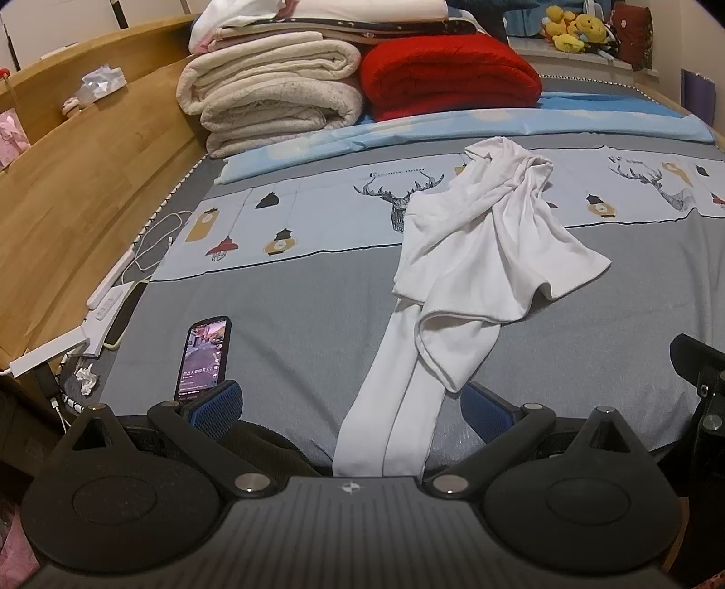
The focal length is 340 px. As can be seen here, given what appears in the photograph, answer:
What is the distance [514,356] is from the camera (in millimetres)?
355

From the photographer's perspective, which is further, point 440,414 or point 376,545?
point 440,414

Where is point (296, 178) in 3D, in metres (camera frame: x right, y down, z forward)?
(-0.141, -0.308, 0.785)

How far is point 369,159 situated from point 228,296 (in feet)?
1.58

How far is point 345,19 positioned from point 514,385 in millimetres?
1068

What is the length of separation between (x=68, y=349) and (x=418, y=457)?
2.042 ft

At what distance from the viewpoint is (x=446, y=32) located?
77.6 centimetres

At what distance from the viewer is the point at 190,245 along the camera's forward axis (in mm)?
682

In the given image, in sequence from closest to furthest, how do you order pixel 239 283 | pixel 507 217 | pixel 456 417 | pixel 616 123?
pixel 456 417, pixel 507 217, pixel 239 283, pixel 616 123

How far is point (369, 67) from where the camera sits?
2.717 ft

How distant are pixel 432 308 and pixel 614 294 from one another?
281mm

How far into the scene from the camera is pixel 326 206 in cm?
65.8

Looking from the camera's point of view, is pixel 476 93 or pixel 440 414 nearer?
pixel 440 414

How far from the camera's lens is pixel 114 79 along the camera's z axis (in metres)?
0.59

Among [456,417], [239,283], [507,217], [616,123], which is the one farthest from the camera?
[616,123]

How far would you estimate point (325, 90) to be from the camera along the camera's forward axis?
2.748 feet

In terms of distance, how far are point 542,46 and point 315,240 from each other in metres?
1.62

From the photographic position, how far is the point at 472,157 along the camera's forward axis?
0.69m

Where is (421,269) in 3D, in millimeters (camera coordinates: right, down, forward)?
(89, -44, 432)

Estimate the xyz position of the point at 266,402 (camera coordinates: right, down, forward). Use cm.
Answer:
(-10.6, 12.2, 38.9)

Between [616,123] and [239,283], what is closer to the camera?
[239,283]

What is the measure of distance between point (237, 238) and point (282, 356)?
1.091 feet

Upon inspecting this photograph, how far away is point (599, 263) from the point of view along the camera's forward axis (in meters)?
0.40
